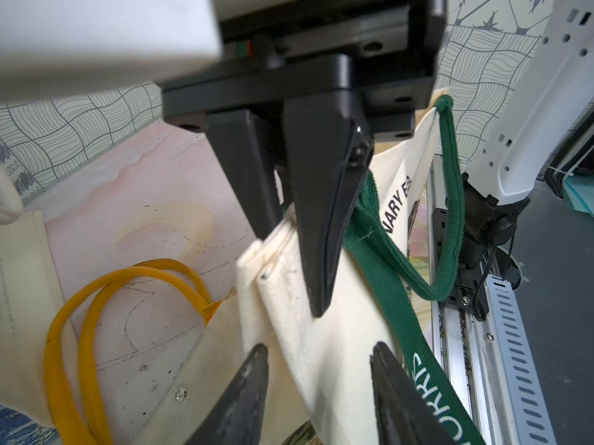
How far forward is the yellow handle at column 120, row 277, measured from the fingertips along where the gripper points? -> 20.5 centimetres
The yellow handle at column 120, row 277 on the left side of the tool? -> Yes
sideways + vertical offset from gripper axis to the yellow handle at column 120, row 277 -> Left by 26.9 centimetres, then down by 13.3 centimetres
